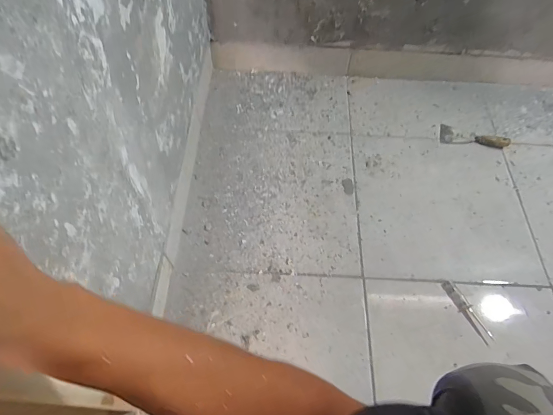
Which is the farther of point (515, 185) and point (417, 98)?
point (417, 98)

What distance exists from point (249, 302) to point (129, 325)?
0.48 metres

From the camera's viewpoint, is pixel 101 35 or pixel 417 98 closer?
pixel 101 35

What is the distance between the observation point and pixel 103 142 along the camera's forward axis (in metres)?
0.43

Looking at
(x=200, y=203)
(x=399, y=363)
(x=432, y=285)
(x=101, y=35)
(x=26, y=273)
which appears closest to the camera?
(x=26, y=273)

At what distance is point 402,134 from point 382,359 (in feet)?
1.90

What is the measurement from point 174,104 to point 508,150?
83.9cm

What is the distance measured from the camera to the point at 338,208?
2.759 feet

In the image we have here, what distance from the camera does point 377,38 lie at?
960mm

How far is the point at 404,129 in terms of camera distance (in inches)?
38.03

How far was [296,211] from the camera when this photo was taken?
2.745 feet

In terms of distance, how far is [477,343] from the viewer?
69.3 cm

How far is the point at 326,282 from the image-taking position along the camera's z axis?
2.459 ft

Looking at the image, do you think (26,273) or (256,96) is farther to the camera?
(256,96)

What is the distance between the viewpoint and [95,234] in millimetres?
421

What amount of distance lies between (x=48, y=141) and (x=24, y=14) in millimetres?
102

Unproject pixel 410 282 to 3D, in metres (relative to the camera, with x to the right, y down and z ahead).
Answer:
(0.286, 0.161, 0.759)

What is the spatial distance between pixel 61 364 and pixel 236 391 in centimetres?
12.4

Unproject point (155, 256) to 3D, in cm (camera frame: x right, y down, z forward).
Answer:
(-22.0, 8.8, 64.6)

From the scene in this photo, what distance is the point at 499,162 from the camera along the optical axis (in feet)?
3.00

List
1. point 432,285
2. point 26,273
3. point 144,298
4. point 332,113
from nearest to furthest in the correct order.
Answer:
point 26,273
point 144,298
point 432,285
point 332,113

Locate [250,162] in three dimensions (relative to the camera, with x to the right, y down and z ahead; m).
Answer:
(-0.066, -0.115, 0.907)

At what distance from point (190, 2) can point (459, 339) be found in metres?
0.89
